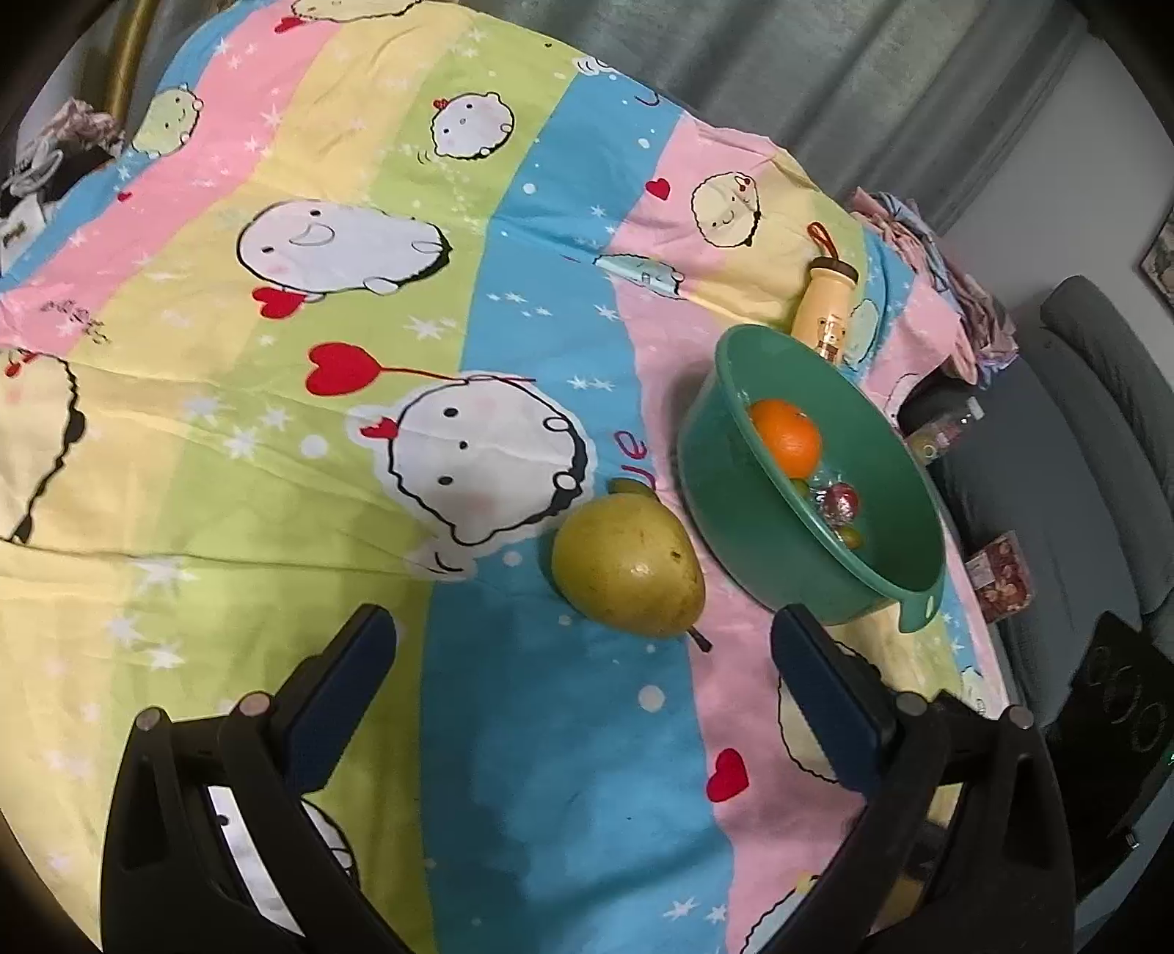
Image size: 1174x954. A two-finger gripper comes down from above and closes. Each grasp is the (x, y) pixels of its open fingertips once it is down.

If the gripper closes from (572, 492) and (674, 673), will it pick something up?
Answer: Yes

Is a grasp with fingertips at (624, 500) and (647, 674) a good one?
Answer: Yes

